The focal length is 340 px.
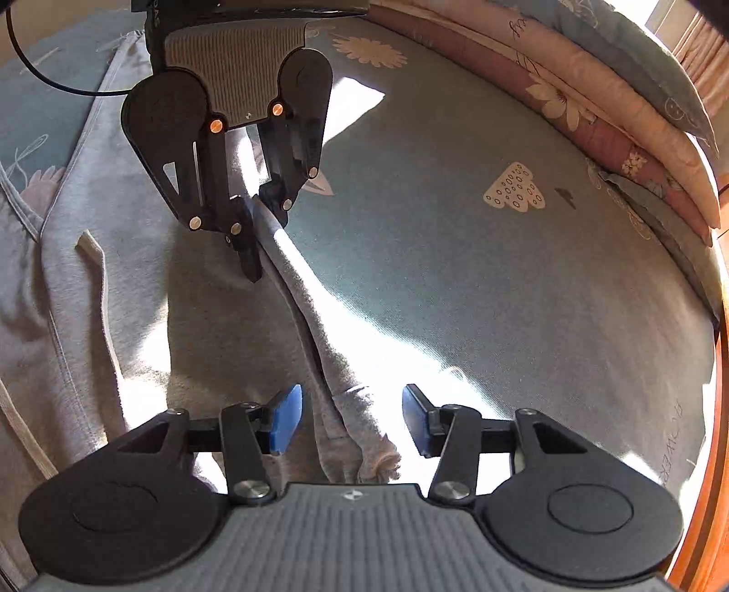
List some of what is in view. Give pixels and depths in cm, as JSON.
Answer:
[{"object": "teal bedspread", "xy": [501, 296], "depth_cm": 29.2}, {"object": "grey trousers", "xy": [227, 328], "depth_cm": 22.1}]

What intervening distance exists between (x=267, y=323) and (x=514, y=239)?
268 millimetres

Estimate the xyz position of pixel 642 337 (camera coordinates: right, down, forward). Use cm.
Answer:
(37.6, 3.2, 32.3)

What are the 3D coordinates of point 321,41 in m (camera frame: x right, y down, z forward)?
(-0.060, -0.512, 0.489)

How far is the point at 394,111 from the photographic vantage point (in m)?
0.400

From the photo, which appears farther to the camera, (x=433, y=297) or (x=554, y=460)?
(x=433, y=297)

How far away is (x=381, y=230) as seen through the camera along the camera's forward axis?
29.6 centimetres

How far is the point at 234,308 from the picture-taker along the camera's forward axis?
22.9 cm

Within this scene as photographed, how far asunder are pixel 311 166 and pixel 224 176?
2.34 inches

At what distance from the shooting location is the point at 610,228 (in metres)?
0.408

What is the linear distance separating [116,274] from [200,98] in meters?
0.167

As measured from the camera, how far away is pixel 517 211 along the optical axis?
356 millimetres

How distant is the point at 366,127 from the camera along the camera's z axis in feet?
1.203

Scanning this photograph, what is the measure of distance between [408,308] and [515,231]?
0.577ft

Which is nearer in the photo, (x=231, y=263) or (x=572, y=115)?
(x=231, y=263)

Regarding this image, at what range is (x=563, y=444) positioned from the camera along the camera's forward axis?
7.3 cm

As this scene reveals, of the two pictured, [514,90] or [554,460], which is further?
[514,90]

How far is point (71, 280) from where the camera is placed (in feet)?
0.664
